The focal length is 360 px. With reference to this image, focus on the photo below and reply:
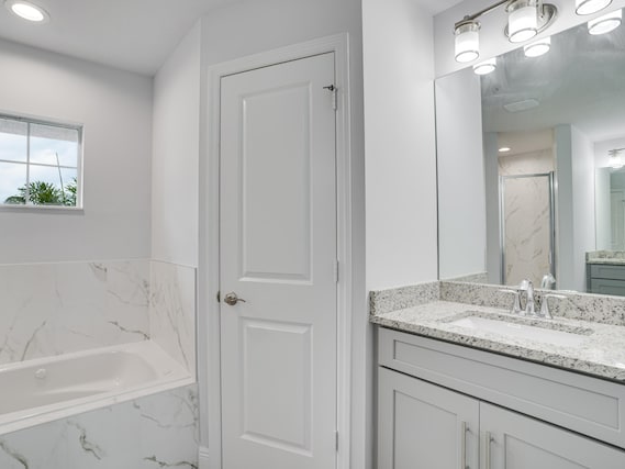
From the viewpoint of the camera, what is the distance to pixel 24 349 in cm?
224

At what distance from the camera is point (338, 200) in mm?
1591

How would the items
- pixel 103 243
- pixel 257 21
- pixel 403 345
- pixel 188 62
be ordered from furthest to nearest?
1. pixel 103 243
2. pixel 188 62
3. pixel 257 21
4. pixel 403 345

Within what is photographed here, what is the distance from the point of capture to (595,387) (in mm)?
1044

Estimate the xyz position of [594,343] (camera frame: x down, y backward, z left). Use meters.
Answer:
(0.35, -1.21, -0.91)

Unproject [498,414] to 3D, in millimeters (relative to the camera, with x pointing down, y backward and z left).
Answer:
(595, -1218, -611)

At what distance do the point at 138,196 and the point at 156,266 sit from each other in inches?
22.4

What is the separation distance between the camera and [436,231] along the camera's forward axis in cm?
195

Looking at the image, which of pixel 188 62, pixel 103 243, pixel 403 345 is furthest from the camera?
pixel 103 243

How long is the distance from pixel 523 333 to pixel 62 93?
3053 millimetres

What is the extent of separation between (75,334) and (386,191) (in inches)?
90.4

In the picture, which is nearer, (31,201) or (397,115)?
(397,115)

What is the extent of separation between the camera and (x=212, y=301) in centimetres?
187

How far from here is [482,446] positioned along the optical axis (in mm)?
1243

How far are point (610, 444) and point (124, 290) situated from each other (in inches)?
108

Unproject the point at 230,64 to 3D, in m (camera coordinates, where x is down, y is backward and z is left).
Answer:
(-0.87, -1.83, 0.42)

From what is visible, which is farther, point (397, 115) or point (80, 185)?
point (80, 185)

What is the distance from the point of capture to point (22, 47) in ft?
7.40

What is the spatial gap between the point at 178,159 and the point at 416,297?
1.67 metres

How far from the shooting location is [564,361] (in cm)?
108

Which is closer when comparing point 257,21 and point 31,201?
point 257,21

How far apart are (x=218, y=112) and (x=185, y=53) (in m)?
0.66

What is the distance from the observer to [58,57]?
7.82 ft
